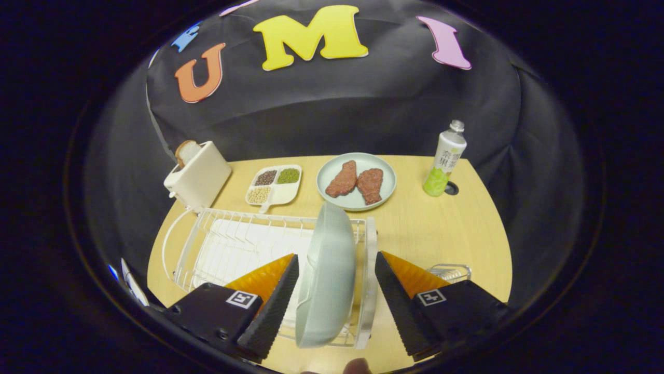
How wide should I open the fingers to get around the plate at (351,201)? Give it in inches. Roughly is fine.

8 inches or so.

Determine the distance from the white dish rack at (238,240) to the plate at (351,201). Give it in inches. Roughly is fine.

It's about 11 inches.

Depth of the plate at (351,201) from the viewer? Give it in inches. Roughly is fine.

Around 15 inches.

